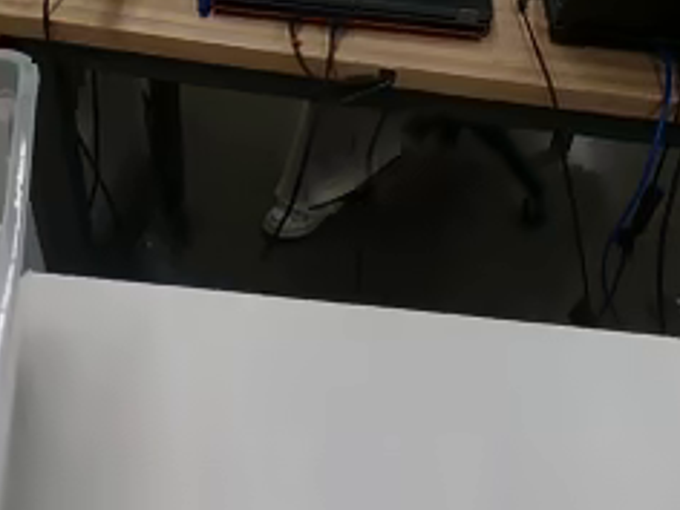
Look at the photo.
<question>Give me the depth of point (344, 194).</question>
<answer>1898 mm</answer>
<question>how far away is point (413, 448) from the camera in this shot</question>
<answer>575 mm</answer>
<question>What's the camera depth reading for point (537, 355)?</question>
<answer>644 mm</answer>
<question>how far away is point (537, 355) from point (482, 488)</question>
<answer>124 mm</answer>
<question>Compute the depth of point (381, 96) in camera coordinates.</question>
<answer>1119 mm</answer>
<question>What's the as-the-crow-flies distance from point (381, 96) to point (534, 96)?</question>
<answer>190 mm</answer>
